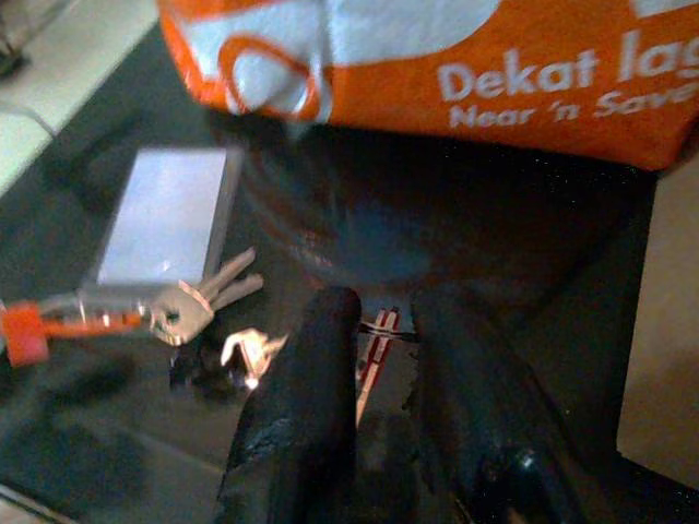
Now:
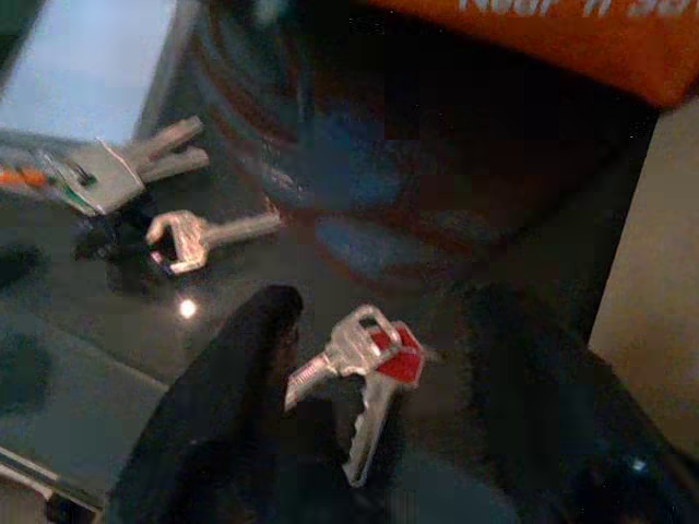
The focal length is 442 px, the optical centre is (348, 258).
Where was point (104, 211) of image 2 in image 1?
[186, 340]
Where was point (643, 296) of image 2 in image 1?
[666, 358]
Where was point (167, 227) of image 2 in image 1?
[237, 345]
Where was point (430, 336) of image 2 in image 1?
hidden
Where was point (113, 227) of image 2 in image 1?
[195, 353]
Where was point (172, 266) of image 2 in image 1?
[243, 379]
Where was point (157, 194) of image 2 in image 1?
[226, 318]
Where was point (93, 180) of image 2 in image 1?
[177, 316]
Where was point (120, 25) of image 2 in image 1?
[185, 181]
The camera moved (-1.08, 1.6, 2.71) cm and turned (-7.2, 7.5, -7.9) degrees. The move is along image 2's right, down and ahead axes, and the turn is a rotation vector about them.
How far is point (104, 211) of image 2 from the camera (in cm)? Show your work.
Match in image 1: (186, 340)
Lens distortion: small
With the camera's turn undone = (186, 340) rotated by (7.2, -7.5, 7.9) degrees = (113, 259)
Parallax in y = 259 - 211 = 48 px
Pixels from centre = 259 - 258 = 1 px
Depth = (focal length * move down - pixels from centre * move ahead) / parallax = (442 * 1.6 - 1 * 2.71) / 48 = (707.2 - 2.71) / 48 = 704.49 / 48 = 14.7 cm
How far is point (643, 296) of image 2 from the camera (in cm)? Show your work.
Match in image 1: (666, 358)
Lens distortion: small
With the camera's turn undone = (666, 358) rotated by (7.2, -7.5, 7.9) degrees = (568, 330)
Parallax in x = 568 - 643 = -75 px
Pixels from centre = 568 - 348 = 220 px
Depth = (focal length * move right - pixels from centre * move ahead) / parallax = (442 * (-1.08) - 220 * 2.71) / (-75) = (-477.36 - 596.2) / (-75) = -1073.56 / (-75) = 14.3 cm
